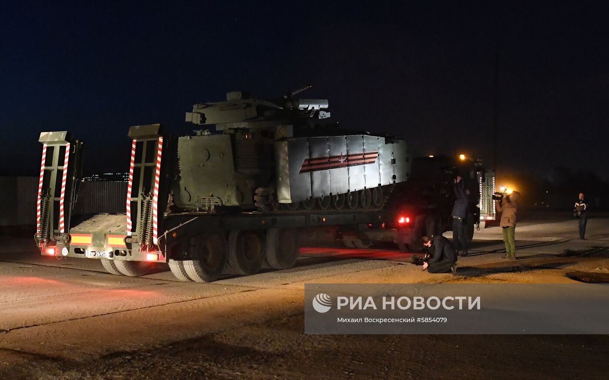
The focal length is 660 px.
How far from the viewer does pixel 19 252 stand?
1995cm

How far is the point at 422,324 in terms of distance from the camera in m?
8.50

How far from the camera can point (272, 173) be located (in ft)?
48.9

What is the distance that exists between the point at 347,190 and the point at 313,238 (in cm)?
154

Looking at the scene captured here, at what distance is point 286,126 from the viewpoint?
14.8 m

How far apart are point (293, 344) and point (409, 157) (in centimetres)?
1295

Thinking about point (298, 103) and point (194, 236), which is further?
point (298, 103)

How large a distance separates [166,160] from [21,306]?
341cm

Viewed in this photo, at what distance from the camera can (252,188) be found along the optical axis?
14805 mm

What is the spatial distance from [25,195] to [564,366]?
1021 inches

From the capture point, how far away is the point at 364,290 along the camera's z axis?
11.2 metres

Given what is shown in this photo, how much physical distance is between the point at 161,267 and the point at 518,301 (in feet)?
28.3

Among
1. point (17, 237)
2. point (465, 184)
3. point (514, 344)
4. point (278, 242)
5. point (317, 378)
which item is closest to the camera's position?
point (317, 378)

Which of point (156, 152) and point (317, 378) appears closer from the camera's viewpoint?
point (317, 378)

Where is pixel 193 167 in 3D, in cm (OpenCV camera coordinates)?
(-256, -52, 1518)

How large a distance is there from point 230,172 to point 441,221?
8.43 metres

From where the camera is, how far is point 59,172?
42.0ft

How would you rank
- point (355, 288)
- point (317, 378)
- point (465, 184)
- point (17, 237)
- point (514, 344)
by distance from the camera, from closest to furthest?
1. point (317, 378)
2. point (514, 344)
3. point (355, 288)
4. point (465, 184)
5. point (17, 237)

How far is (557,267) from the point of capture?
47.6 ft

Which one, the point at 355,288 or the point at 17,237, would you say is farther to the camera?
the point at 17,237

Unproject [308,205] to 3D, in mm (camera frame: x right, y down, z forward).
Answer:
(89, 377, 15867)

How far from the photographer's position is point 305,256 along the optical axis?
18.3m

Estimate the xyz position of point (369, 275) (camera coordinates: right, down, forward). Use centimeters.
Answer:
(133, 175, 1346)
